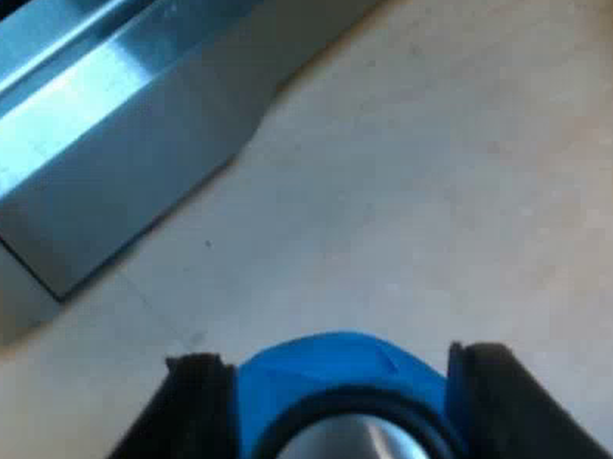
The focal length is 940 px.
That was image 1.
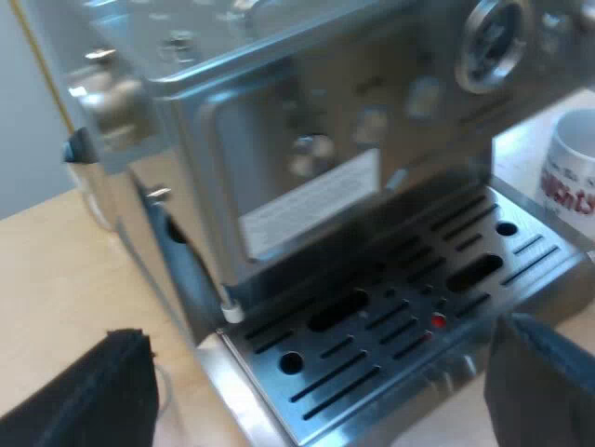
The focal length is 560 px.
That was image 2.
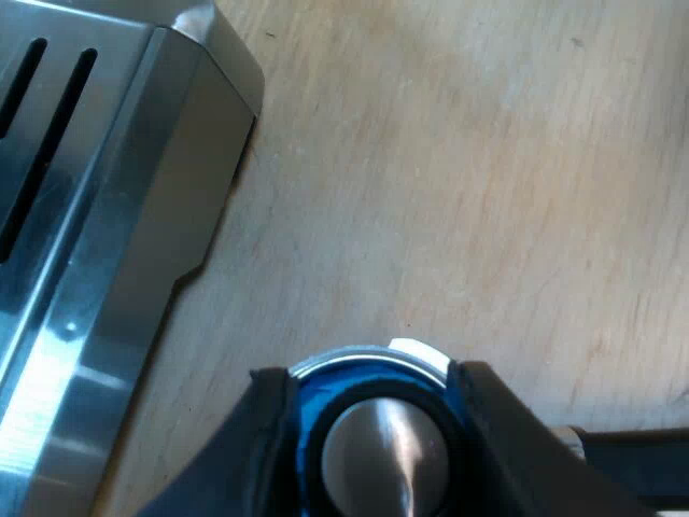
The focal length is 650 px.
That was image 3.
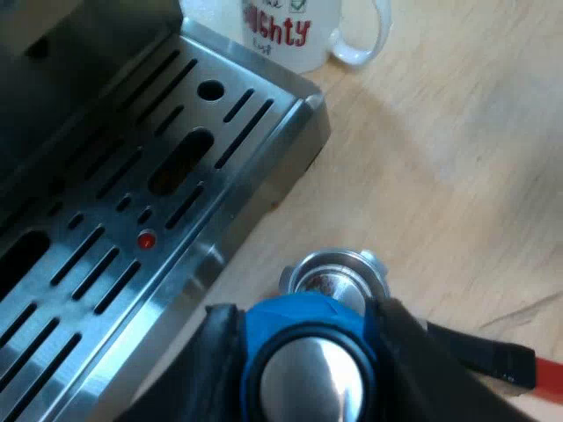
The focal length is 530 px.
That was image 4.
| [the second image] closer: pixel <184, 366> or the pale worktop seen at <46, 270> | pixel <184, 366> |
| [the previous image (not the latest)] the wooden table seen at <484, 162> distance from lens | 222 mm |
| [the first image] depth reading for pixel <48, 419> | 209 mm |
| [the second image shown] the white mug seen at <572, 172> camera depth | 499 mm |
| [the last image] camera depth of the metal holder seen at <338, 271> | 315 mm |
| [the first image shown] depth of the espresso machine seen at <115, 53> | 176 mm |
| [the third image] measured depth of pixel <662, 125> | 224 mm |
